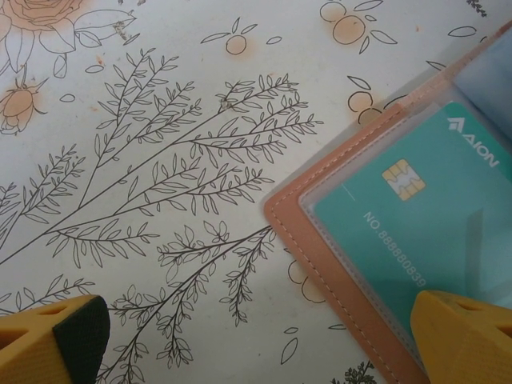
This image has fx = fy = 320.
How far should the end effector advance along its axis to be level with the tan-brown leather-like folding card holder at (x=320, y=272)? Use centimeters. 1.3 cm.
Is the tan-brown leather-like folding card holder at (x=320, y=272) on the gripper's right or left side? Right.
